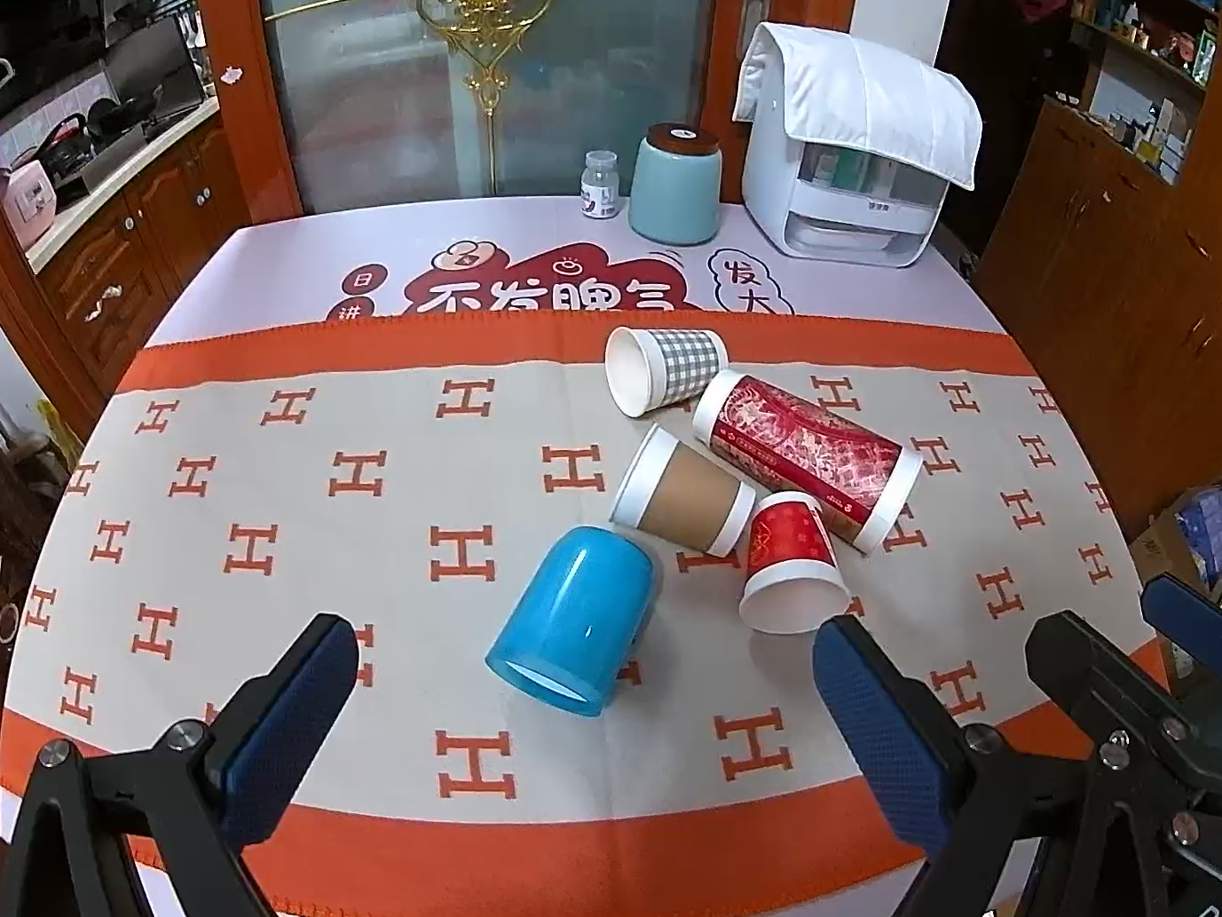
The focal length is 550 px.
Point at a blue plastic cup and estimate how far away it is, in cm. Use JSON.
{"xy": [565, 639], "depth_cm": 29.5}
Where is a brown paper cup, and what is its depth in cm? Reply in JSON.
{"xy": [674, 494], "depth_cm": 35.8}
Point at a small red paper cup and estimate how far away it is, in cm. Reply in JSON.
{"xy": [797, 591], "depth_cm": 33.2}
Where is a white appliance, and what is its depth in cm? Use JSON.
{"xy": [837, 106], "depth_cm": 45.8}
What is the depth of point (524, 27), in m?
0.556
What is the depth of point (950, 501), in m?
0.426
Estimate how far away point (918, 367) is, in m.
0.535
